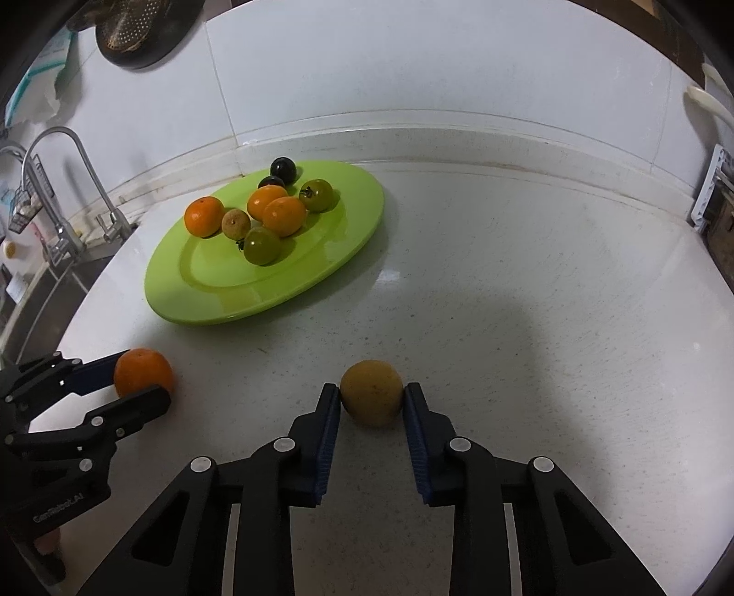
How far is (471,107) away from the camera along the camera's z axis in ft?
0.763

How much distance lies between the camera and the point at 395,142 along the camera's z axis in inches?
10.71

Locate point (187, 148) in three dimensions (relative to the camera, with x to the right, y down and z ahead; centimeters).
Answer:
(-26.8, -24.4, 29.4)

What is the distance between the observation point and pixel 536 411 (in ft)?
0.372

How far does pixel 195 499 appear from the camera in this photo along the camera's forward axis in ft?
0.163

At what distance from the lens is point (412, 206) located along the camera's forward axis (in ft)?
0.738

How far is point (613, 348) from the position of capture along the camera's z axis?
0.125m

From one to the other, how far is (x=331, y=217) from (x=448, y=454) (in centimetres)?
19.0

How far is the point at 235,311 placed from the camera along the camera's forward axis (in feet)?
0.481

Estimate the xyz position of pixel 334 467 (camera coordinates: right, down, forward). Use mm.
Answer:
(-16, 67, 110)

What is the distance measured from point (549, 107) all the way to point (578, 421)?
0.318m

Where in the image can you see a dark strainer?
(133, 27)

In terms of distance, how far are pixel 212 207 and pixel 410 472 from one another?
25.1 cm

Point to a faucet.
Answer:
(47, 202)

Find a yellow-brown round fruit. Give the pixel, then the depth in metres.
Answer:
[371,391], 0.108 metres

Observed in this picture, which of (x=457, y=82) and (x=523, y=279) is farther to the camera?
(x=457, y=82)

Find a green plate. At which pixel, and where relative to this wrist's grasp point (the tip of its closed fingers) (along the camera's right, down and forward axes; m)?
(192, 298), offset (-0.125, -0.048, 0.038)

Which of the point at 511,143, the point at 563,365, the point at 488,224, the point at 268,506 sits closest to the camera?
the point at 268,506

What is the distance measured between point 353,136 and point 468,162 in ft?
0.437

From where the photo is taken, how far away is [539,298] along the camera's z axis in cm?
15.4

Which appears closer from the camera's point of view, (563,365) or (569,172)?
(563,365)
